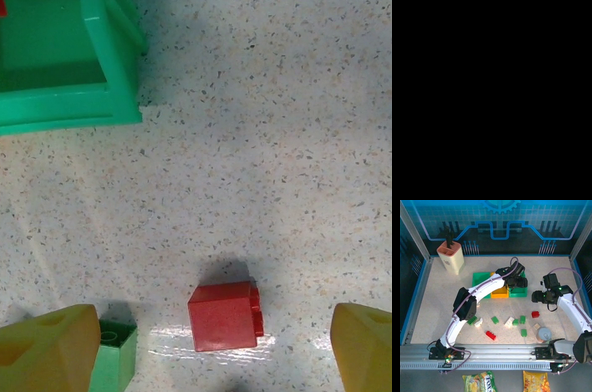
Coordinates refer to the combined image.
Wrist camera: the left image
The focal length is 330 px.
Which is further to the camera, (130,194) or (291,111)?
(130,194)

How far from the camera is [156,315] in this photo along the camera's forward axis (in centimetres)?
23.7

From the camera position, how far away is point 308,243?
21.5cm

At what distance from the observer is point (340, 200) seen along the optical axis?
210 mm

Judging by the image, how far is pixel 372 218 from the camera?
206 mm

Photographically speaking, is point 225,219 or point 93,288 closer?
point 225,219

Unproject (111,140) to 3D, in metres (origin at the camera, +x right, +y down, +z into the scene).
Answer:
(-0.060, -0.040, 0.236)

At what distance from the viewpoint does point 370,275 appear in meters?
0.208

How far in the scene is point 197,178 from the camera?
226mm

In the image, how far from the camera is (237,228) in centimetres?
22.3

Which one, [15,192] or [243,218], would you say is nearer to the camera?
[243,218]

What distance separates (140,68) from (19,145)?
0.109 meters

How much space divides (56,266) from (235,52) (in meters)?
0.202

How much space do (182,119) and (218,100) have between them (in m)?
0.027

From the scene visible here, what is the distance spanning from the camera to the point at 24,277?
255 millimetres

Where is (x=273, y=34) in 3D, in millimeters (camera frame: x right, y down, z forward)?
(51, -106, 212)

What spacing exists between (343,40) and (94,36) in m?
0.151

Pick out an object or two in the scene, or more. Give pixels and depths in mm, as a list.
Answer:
- loose red brick (225, 314): 196 mm
